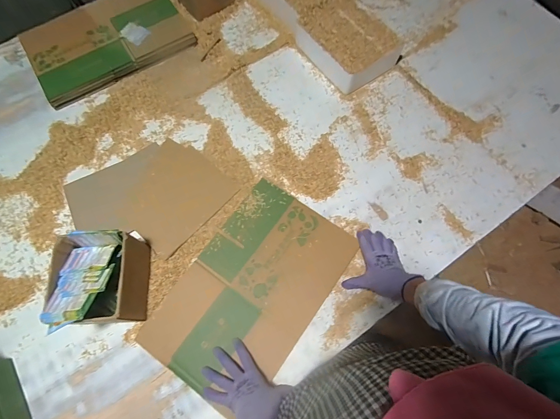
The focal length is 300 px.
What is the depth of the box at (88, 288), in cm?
58.3
